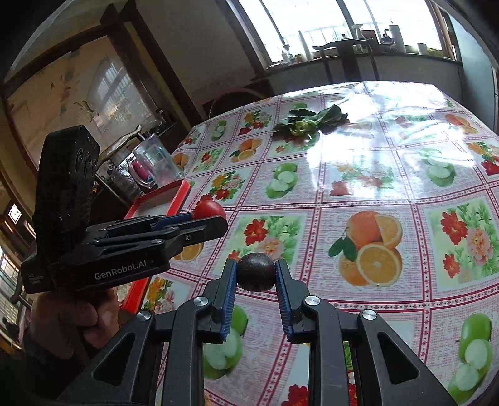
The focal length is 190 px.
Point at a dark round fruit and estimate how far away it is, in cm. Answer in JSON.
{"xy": [255, 271], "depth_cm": 11.1}
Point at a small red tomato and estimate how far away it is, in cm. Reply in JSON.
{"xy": [205, 209], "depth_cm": 17.0}
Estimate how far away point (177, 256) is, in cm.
28.1
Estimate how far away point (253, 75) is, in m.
1.406
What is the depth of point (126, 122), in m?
1.463
